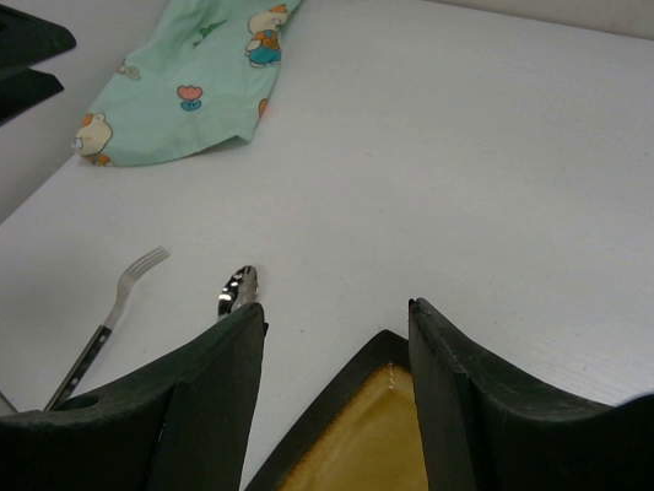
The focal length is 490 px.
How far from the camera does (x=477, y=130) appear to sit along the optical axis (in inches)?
20.34

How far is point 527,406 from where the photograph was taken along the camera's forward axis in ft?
0.22

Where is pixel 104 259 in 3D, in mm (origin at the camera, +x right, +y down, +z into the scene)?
(-255, 16, 568)

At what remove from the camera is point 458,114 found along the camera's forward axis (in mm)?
537

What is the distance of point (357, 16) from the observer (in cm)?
68.7

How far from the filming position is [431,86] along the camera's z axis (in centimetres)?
57.2

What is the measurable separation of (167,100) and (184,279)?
311mm

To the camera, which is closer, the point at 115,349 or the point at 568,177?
the point at 568,177

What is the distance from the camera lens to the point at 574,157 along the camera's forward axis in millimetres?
465

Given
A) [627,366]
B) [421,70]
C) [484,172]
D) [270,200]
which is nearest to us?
[627,366]

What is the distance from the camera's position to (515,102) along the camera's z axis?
0.52 m

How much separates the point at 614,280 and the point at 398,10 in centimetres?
47.5

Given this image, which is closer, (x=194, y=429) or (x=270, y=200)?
(x=194, y=429)

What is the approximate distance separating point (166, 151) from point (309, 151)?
0.653 ft

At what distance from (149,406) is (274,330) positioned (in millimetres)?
390

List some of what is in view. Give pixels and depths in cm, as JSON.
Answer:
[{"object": "spoon", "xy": [233, 289], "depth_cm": 46.8}]

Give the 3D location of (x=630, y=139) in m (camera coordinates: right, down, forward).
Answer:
(0.298, -0.104, 0.459)

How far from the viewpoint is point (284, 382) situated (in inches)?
16.91
